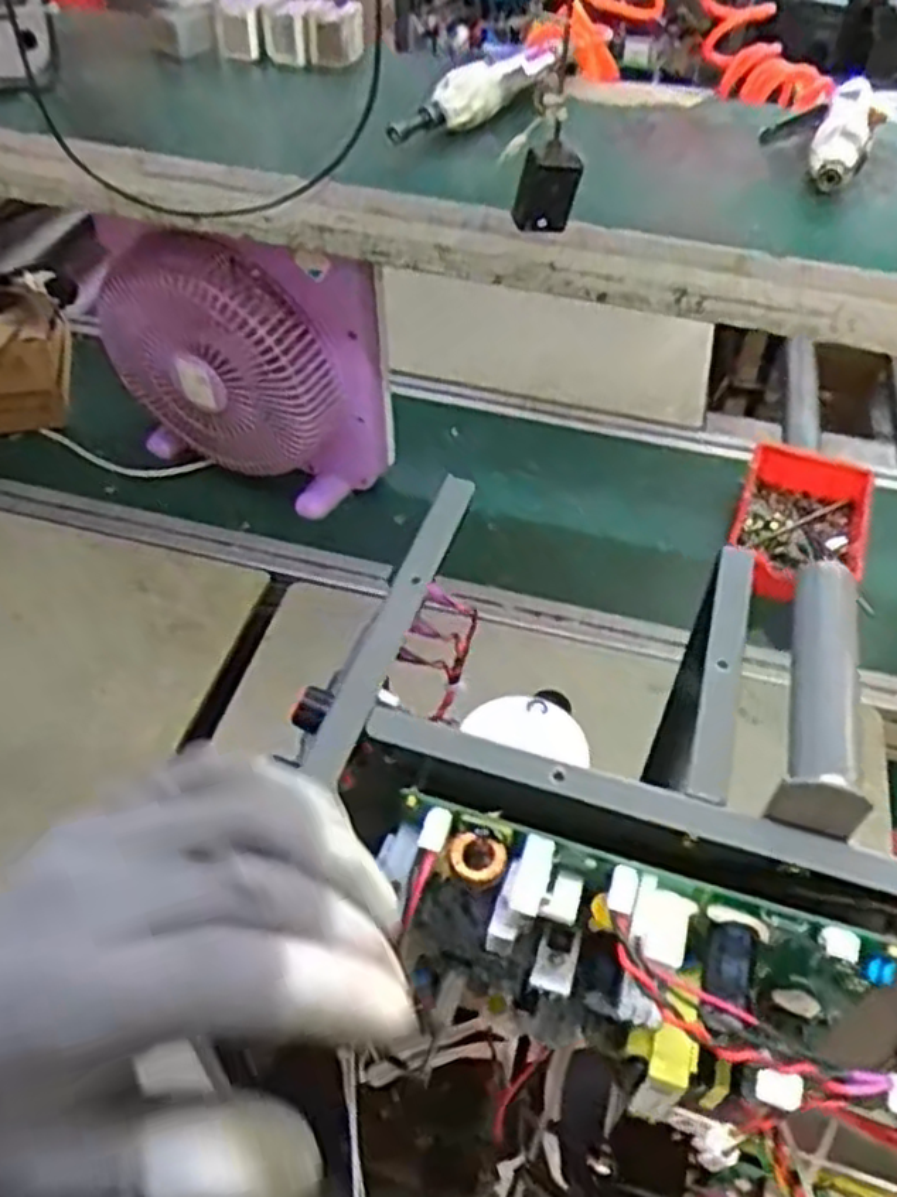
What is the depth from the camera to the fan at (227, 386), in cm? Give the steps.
Edges: (301, 250), (301, 517)
True size across the view ≈ 28.5 cm
Size in pixels = 517 - 250 = 267 px
Focal length ≈ 930 px
Depth = focal length · true size / size in pixels = 930 · 28.5 / 267 = 99.3 cm
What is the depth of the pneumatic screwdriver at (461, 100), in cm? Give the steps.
Edges: (388, 138), (556, 46)
True size across the view ≈ 15.8 cm
Size in pixels = √((556 - 388)² + (138 - 46)²) = 192 px
Depth = focal length · true size / size in pixels = 930 · 15.8 / 192 = 76.5 cm
